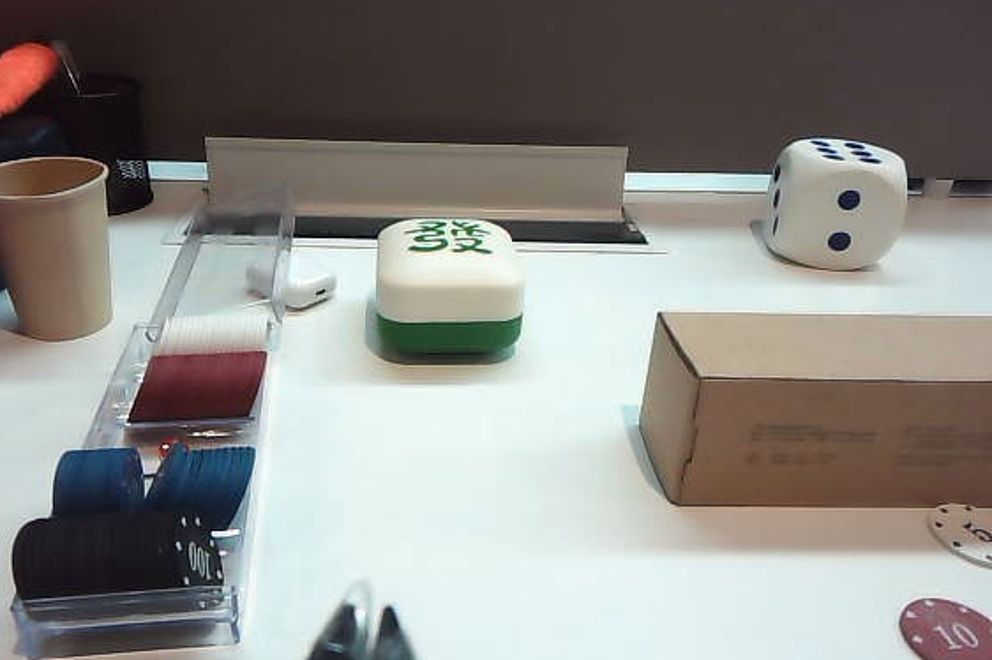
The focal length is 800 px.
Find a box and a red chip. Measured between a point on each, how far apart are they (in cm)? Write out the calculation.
Box: at (826, 406), depth ≈ 34.3 cm
Red chip: at (946, 639), depth ≈ 29.9 cm
Difference across the image ≈ 8.6 cm
Depth difference = 34.3 − 29.9 = 4.4 cm
Distance = √(difference across the image² + depth difference²) = √(8.6² + 4.4²) = 9.7 cm
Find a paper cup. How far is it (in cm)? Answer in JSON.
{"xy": [41, 242], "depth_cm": 44.9}
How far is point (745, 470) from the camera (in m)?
0.356
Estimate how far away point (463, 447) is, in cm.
40.0
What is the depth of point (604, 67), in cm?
70.6
